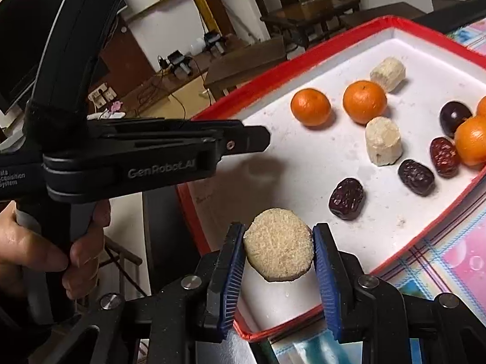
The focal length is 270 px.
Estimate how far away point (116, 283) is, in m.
1.010
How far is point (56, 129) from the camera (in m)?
0.087
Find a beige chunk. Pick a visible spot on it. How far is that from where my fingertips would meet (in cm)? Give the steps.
Where the fingertips would meet: pixel (280, 235), depth ~ 12.9 cm
Beige chunk: pixel (278, 250), depth ~ 10.8 cm
Ahead = object depth - fingertip depth = 10.8 - 12.9 = -2.1 cm
Right of the fingertips ~ -0.1 cm
Down from the fingertips ~ 0.1 cm
Total distance = sqrt(ahead**2 + right**2 + down**2) = sqrt((-2.1)**2 + (-0.1)**2 + 0.1**2) = 2.1 cm
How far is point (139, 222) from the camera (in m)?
1.405
